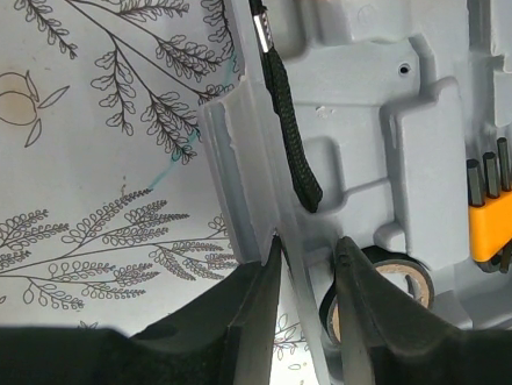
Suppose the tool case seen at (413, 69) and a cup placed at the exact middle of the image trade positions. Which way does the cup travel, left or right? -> right
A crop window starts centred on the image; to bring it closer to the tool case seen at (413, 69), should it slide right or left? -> right
